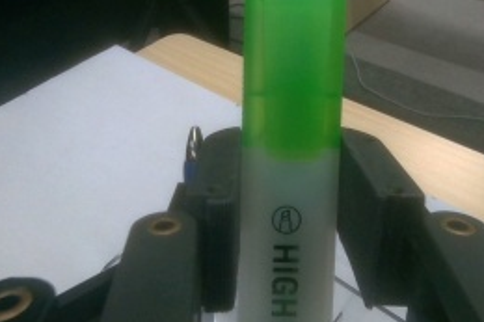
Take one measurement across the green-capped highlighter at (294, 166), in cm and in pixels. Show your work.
Physical size ≈ 1.9 cm
Endpoints: (243, 165), (338, 168)
Size in pixels = √((338 − 243)² + (168 − 165)²) = 95 px
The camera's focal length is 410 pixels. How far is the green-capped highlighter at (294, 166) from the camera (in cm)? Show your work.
Depth = focal length × physical size ÷ size in pixels = 410 × 1.9 ÷ 95 = 8.2 cm
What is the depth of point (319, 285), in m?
0.084
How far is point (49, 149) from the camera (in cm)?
36.6
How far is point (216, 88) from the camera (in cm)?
46.3
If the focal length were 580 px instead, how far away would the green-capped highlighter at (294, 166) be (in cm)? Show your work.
Depth = focal length × physical size ÷ size in pixels = 580 × 1.9 ÷ 95 = 11.6 cm
